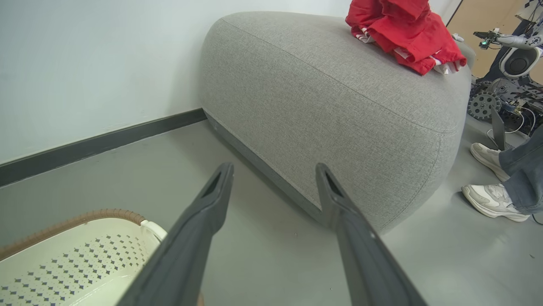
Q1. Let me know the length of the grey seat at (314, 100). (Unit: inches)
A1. Around 20.4 inches long.

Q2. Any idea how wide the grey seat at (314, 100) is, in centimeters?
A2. I'd say 34.8 centimeters.

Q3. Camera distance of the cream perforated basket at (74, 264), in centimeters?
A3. 27.4 centimeters or so.

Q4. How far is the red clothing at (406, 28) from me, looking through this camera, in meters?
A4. 0.355 meters or so.

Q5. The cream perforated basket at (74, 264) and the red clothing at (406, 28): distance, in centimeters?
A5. Around 64.9 centimeters, point to point.

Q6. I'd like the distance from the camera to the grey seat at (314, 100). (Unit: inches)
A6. Roughly 13.1 inches from the viewpoint.

